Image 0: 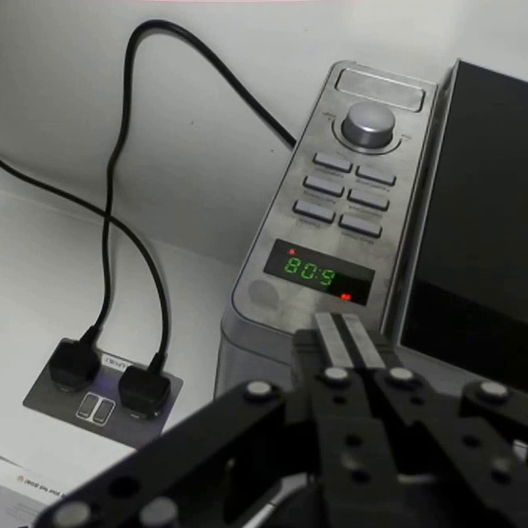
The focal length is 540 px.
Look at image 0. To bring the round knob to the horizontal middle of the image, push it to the left.
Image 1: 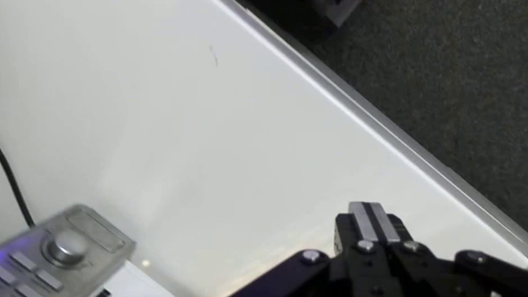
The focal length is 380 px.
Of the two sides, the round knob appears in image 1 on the left.
